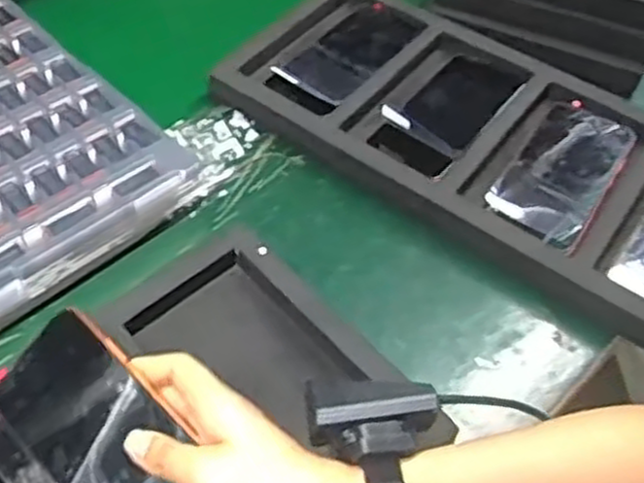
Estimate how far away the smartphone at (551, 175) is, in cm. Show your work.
Edges: (596, 114), (525, 230)
Actual size across the line of sight ~ 11.5 cm
Size in pixels = sqrt((596 - 525)**2 + (230 - 114)**2) = 136 px
Focal length ~ 770 px
Distance from the camera = focal length * actual size / size in pixels = 770 * 11.5 / 136 = 65.1 cm
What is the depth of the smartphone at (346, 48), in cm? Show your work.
Edges: (296, 91), (408, 17)
Actual size across the line of sight ~ 13.2 cm
Size in pixels = sqrt((408 - 296)**2 + (91 - 17)**2) = 134 px
Distance from the camera = focal length * actual size / size in pixels = 770 * 13.2 / 134 = 75.9 cm
